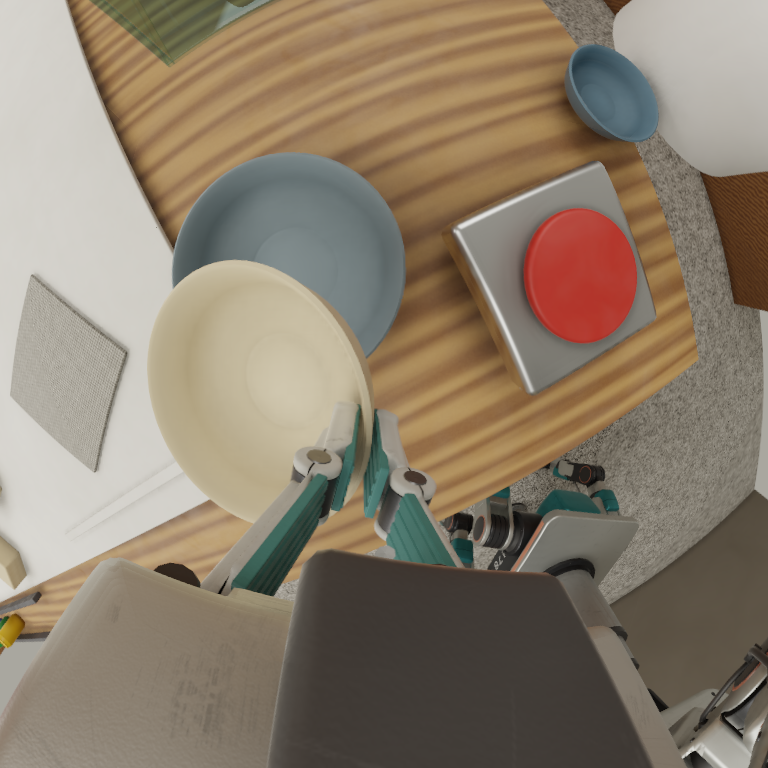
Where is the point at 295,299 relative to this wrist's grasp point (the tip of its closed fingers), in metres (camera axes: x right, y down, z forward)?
(-0.035, -0.071, 0.010)

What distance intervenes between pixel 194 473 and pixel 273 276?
131 mm

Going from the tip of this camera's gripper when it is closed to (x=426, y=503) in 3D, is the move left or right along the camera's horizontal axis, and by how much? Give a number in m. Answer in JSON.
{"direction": "right", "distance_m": 0.026}

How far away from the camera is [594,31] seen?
28.45 inches

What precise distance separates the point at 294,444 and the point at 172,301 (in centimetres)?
11.0

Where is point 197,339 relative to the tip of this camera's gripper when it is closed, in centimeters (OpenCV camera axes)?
(-10.1, -5.4, 2.7)

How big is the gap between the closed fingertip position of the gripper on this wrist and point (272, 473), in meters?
0.08

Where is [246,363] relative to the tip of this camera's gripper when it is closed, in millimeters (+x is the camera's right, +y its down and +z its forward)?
(-75, -40, 44)

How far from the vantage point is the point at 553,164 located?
0.899ft

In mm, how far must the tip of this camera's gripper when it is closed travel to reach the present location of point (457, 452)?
214

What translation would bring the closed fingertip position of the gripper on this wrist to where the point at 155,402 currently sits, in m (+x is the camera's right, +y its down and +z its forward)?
(-0.124, -0.016, 0.015)

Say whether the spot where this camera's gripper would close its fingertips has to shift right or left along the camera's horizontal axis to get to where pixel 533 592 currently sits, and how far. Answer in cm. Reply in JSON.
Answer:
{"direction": "right", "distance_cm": 2.7}

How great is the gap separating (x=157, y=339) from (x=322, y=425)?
4.25 inches

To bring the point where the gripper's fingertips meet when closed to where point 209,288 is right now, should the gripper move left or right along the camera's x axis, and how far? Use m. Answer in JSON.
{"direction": "left", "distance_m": 0.079}

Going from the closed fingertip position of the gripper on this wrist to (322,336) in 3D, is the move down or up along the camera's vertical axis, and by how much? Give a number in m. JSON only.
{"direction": "up", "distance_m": 0.052}

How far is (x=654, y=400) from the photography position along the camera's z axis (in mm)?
1192

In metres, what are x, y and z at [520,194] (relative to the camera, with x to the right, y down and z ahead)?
(0.098, -0.136, 0.224)

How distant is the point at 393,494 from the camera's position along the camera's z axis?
0.400ft

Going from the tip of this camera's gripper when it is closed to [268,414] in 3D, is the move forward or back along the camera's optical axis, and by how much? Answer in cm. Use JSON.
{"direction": "forward", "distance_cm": 5.0}

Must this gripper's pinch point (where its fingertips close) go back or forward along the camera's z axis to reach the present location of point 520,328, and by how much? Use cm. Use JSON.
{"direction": "forward", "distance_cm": 8.2}
